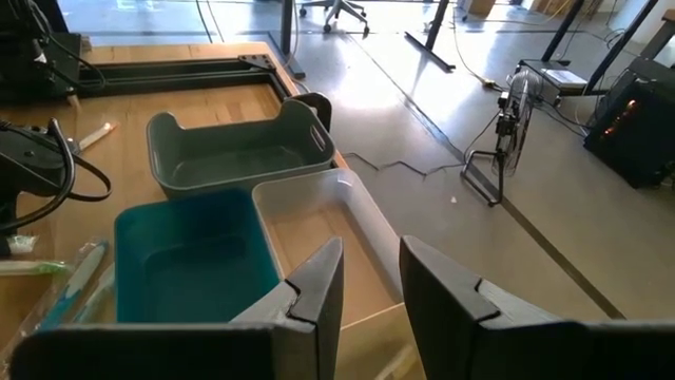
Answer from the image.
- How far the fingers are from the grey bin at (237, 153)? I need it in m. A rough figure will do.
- 0.42 m
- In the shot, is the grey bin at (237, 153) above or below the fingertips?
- above
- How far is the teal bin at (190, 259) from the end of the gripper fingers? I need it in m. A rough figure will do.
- 0.32 m
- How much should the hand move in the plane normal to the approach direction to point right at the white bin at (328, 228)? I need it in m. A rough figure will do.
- 0.03 m left / 0.14 m down
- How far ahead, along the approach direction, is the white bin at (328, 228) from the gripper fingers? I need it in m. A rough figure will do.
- 0.29 m
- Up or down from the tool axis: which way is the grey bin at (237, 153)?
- down
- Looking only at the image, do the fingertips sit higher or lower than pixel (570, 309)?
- higher
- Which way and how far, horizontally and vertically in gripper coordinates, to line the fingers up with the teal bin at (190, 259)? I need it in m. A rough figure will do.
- 0.18 m left / 0.15 m down
